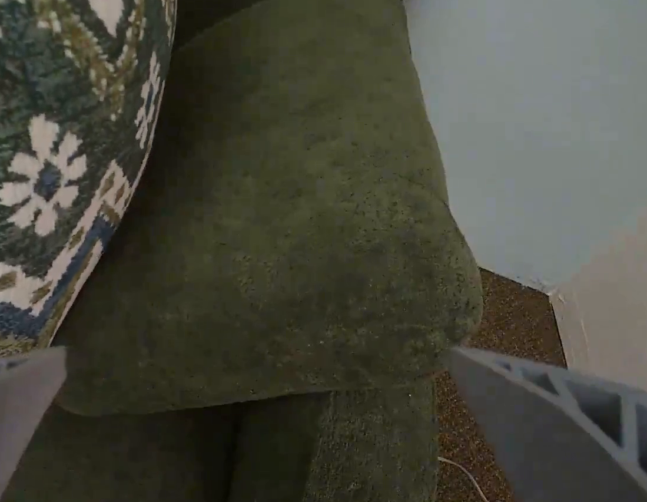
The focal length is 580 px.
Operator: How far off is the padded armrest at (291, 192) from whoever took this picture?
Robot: About 0.33 m from the camera.
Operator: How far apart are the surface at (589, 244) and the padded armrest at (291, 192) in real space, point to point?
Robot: I get 1.40 m.
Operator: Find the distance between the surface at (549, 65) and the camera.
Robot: 1.19 m.
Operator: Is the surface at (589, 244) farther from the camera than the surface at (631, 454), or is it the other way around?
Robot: The surface at (589, 244) is farther.
